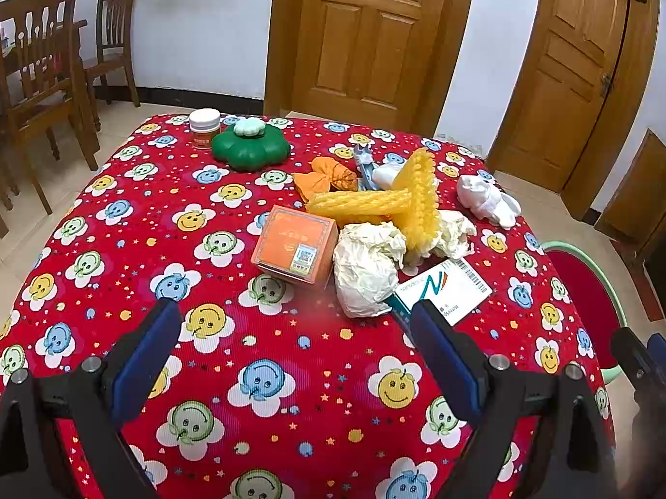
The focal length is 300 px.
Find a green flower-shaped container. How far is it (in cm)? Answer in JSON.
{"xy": [251, 146], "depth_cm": 33.3}
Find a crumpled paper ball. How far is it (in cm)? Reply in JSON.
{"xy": [364, 268], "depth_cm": 18.5}
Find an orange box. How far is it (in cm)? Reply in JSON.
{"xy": [294, 244], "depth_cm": 18.7}
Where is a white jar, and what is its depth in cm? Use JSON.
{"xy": [205, 128], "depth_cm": 34.7}
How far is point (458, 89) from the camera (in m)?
1.271
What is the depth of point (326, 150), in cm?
38.2
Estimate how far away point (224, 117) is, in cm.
44.1
